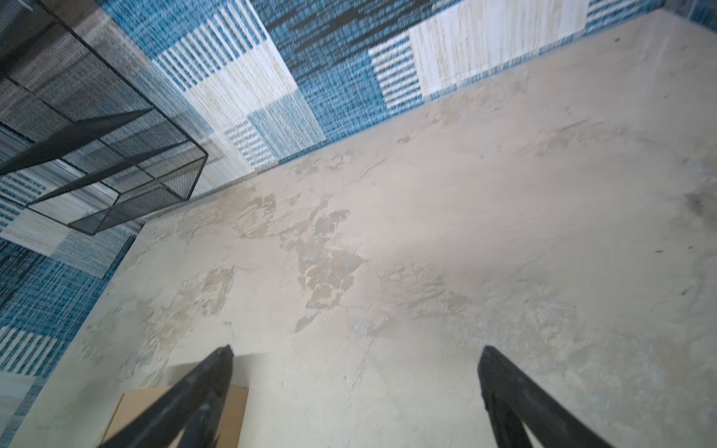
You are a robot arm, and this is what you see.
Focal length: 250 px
**The surface at (179, 71) and the surface at (376, 375): which of them is farther from the lens?**
That's the surface at (179, 71).

**Does the surface at (58, 403) sit beyond the 930mm mark from the camera?**
no

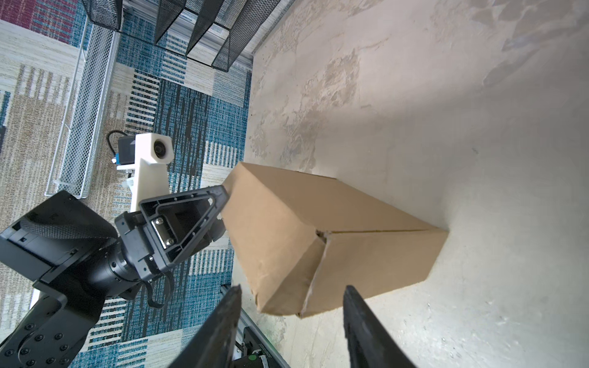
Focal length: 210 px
**The surface at (124, 74) and the surface at (528, 318): which of them is farther from the lens?**
That's the surface at (124, 74).

**Does the surface at (238, 109) sit beyond the 350mm mark from the camera?**
yes

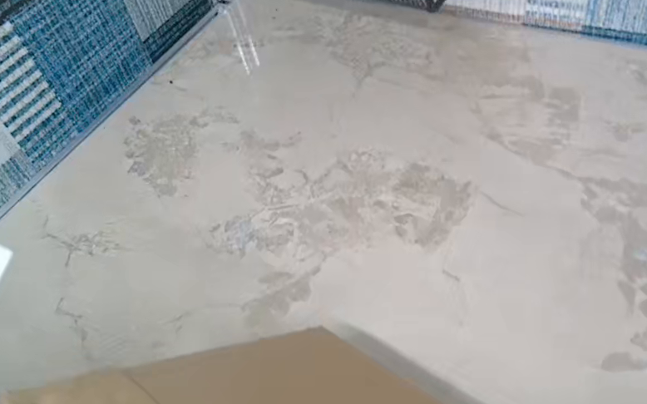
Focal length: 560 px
**The surface at (422, 14) and the surface at (362, 307): which of them is farther from the lens?**
That's the surface at (422, 14).

**Does the surface at (381, 336) sit beyond the 220mm mark from the camera?**
yes

